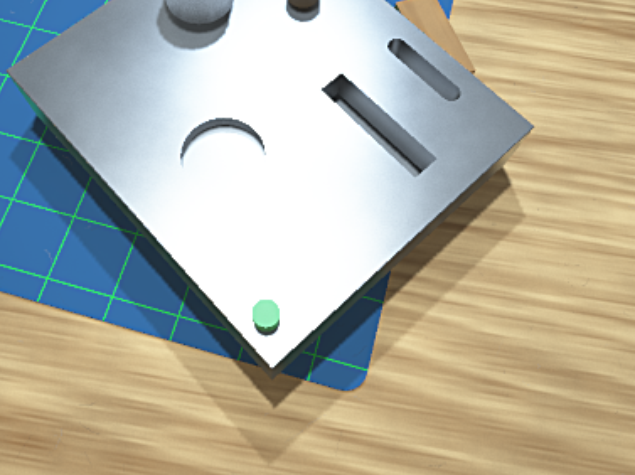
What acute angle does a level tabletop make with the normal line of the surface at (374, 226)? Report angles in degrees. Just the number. 90
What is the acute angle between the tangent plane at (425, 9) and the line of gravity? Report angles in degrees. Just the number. 90
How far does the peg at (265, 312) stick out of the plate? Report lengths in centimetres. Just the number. 1.0
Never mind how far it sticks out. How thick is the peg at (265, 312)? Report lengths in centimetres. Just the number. 1.3
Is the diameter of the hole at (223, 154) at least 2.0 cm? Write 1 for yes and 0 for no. 1
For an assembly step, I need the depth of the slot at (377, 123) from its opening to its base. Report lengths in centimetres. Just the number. 2.0
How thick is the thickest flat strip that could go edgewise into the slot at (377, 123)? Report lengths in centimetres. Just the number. 1.6
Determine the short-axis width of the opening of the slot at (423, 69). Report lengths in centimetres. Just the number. 1.1
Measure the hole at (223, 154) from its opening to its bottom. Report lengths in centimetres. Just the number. 0.7
